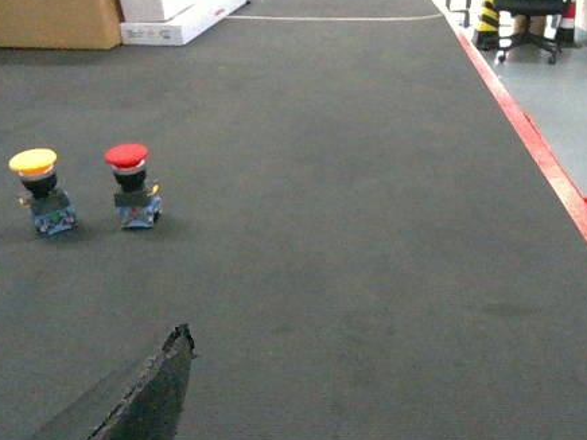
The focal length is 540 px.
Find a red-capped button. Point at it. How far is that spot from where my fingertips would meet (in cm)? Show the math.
Where the fingertips would meet: at (404, 343), depth ≈ 10.1 cm
Red-capped button: at (127, 155), depth ≈ 49.3 cm
Forward = object depth − fingertip depth = 49.3 − 10.1 = 39.2 cm
Right of the fingertips ≈ -21.9 cm
Down from the fingertips ≈ -8.3 cm
Distance = √(forward² + right² + down²) = √(39.2² + (-21.9)² + (-8.3)²) = 45.7 cm
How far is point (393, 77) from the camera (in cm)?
98.5
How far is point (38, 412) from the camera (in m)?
0.342
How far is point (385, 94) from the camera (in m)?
0.905
